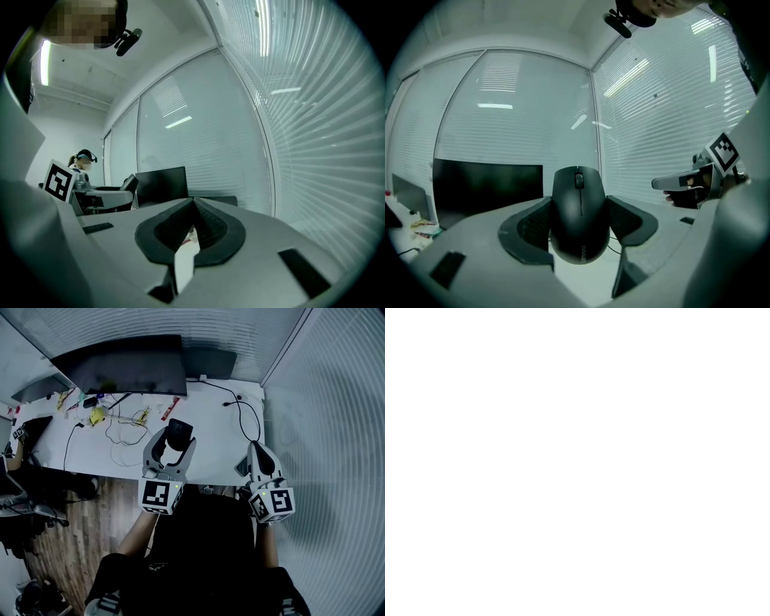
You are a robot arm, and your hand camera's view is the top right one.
Operator: Which of pixel (503, 193) or the black Lenovo computer mouse located at (579, 212) is the shorter distance from the camera? Reply in plain English.
Robot: That would be the black Lenovo computer mouse located at (579, 212).
Operator: Does pixel (539, 163) lie beyond 33 cm of the camera? True or false?
Robot: True.
Operator: Tell me the distance from the camera to pixel (568, 183). Reply in plain English.
Robot: Close to 10.4 cm.
Operator: What's the length of the vector from pixel (568, 183) to the black Lenovo computer mouse located at (579, 212)? Reply in plain English.
Robot: About 3.5 cm.
Operator: Range to pixel (572, 175)? Reply in plain English.
Robot: About 10.8 cm from the camera.
Operator: From pixel (602, 191), how far is pixel (572, 175)? Reply in plain English.
Robot: approx 4.2 cm
Operator: what is distance between pixel (559, 92) and pixel (539, 163)
Reply in plain English.
Robot: I'd say 60.9 cm.
